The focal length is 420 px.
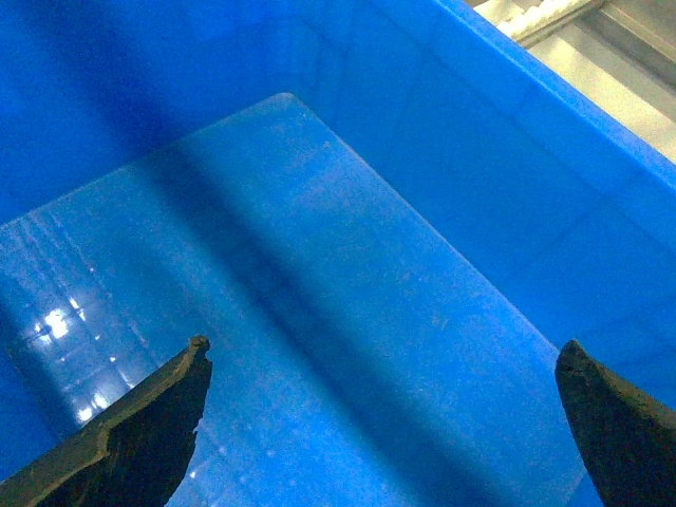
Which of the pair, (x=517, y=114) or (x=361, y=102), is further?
(x=361, y=102)

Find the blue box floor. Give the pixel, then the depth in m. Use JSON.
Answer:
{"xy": [318, 265], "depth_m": 0.332}

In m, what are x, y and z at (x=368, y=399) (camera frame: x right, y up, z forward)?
(0.015, -0.096, 0.293)

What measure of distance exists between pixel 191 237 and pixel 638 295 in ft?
0.995

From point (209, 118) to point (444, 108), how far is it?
0.205 m

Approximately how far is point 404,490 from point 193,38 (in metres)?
0.339

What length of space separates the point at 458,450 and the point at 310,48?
1.073ft

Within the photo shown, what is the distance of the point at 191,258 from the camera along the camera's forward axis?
0.317 meters

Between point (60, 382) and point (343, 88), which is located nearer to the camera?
point (60, 382)

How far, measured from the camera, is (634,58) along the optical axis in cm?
71.8

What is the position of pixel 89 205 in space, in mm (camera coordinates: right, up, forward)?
(-196, 43, 320)

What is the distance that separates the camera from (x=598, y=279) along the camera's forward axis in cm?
26.0

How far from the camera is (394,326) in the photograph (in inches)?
12.55

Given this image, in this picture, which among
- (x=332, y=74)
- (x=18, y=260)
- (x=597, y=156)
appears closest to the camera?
(x=597, y=156)

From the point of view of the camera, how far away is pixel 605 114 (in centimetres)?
21.7

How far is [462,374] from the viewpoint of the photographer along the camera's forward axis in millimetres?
310

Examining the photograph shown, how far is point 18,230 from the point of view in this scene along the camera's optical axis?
0.986ft

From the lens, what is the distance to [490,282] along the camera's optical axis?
34.2 cm
